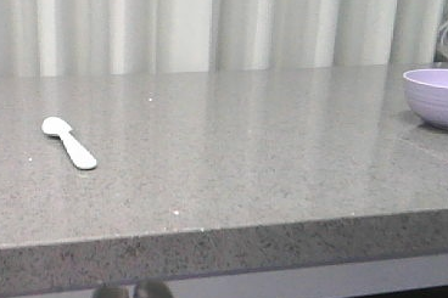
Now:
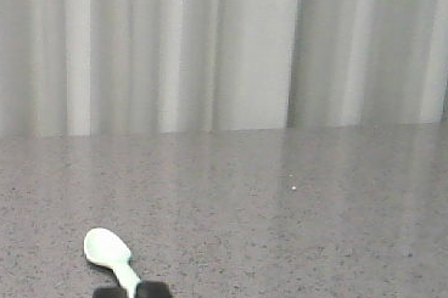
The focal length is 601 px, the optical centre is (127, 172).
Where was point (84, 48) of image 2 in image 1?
[51, 9]
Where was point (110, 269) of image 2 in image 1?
[58, 137]
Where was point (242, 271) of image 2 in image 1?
[141, 140]
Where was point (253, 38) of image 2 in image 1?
[183, 2]
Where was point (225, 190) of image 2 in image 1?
[147, 105]
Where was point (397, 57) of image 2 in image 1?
[297, 17]
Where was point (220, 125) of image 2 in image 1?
[160, 71]
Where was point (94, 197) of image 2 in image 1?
[54, 109]
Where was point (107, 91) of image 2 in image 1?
[71, 43]
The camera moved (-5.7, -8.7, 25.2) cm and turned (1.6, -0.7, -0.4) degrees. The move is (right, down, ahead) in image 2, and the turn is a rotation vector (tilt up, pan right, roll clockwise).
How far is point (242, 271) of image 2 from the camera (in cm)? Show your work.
Match in image 1: (141, 140)
Lens distortion: small
Without the rotation = (141, 140) rotated by (-1.6, 0.7, 0.4) degrees = (148, 157)
Disparity in y = 157 - 271 = -114 px
Pixels from centre = 157 - 172 = -15 px
Depth = (focal length × move down - pixels from centre × move ahead) / disparity = (601 × (-8.7) - (-15) × 25.2) / (-114) = (-5228.7 - (-378)) / (-114) = -4850.7 / (-114) = 42.5 cm
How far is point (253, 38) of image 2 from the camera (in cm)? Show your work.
Match in image 1: (183, 2)
Lens distortion: small
Without the rotation = (183, 2) rotated by (-1.6, 0.7, 0.4) degrees = (191, 20)
Disparity in x = 191 - 253 = -62 px
Pixels from centre = 191 - 127 = 64 px
Depth = (focal length × move right - pixels from centre × move ahead) / disparity = (601 × (-5.7) - 64 × 25.2) / (-62) = (-3425.7 - 1612.8) / (-62) = -5038.5 / (-62) = 81.3 cm
